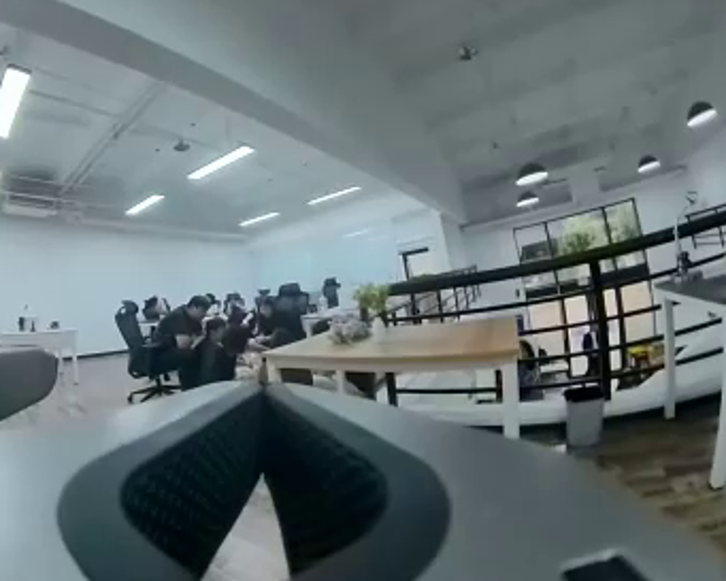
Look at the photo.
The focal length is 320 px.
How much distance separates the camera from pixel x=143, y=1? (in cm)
The camera is 80.3 centimetres from pixel x=143, y=1.

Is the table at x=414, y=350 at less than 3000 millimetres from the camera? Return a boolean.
true

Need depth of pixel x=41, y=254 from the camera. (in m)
Looks like 4.177 metres.

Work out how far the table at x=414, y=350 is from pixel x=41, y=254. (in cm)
Estimated: 681.7 centimetres.

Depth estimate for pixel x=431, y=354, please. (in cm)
Maybe 138.6 centimetres.

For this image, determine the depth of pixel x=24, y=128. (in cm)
Somewhere near 227.2 centimetres.

